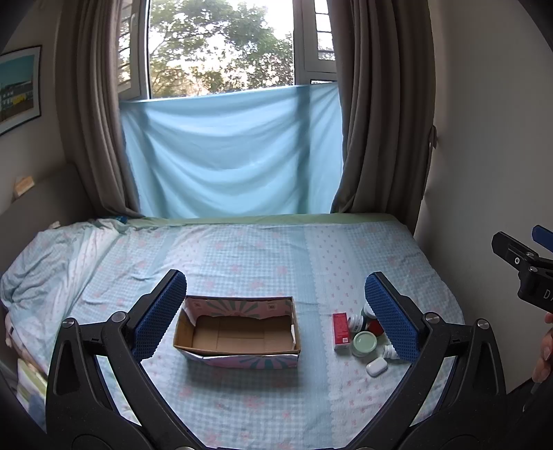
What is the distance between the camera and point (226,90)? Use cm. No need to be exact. I'd say 98 cm.
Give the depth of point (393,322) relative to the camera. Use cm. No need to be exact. Roughly 8 cm.
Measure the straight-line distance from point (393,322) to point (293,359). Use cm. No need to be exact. Somewhere around 46 cm.
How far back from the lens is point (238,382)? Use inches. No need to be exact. I'd say 16 in.
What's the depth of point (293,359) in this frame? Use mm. Looks like 427 mm.
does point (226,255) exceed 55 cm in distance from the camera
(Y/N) Y
